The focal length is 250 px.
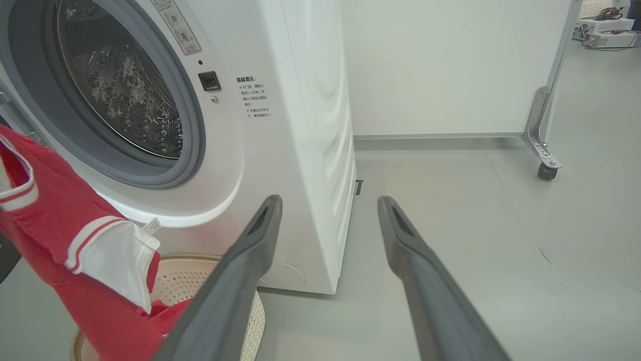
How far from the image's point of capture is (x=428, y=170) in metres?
0.867

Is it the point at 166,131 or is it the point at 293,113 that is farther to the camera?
the point at 166,131

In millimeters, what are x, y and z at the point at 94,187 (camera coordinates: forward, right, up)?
(475, -435, 15)

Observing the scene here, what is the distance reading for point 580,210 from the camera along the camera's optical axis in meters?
0.616

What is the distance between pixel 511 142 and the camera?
904 mm

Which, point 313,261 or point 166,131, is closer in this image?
point 313,261

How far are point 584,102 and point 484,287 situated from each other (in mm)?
1211

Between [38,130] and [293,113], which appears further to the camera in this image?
[38,130]

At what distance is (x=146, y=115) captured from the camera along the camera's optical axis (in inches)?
21.09

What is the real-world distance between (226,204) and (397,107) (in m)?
0.698

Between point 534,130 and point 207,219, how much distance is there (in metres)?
1.035

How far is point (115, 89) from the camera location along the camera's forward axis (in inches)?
19.71

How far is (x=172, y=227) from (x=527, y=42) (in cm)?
102.2

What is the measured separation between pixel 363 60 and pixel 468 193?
0.533 m

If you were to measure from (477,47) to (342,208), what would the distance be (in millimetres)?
624

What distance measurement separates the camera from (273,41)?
0.246m

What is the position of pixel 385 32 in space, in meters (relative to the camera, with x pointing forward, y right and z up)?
(0.721, 0.209, 0.484)

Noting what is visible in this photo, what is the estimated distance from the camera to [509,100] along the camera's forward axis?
0.761 meters

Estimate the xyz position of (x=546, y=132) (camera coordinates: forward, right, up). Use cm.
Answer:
(79.3, 78.1, 21.3)

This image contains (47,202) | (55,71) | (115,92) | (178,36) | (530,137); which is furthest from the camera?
(530,137)

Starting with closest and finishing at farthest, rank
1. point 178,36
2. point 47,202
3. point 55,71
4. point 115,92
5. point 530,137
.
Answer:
point 47,202 < point 178,36 < point 55,71 < point 115,92 < point 530,137

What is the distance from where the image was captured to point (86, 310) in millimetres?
268

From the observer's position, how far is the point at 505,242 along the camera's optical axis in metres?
0.590
